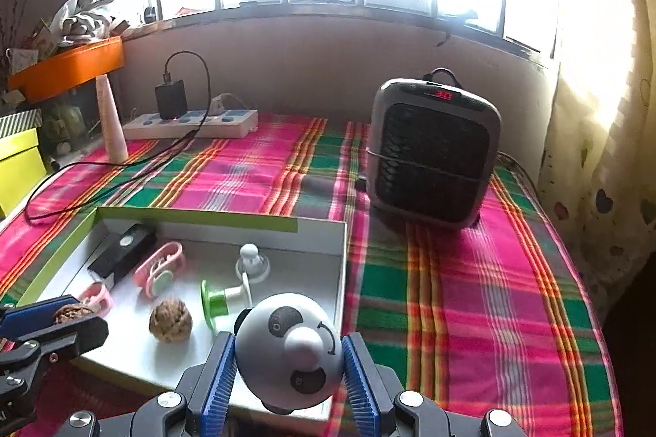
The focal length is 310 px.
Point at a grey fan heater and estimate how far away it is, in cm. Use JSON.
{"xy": [434, 153], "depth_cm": 22.4}
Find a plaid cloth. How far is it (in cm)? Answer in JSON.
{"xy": [464, 308], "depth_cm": 20.8}
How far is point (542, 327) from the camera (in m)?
0.19
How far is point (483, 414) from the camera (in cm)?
14.8
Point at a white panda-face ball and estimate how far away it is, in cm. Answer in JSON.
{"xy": [288, 353], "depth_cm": 10.4}
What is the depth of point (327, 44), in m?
0.45
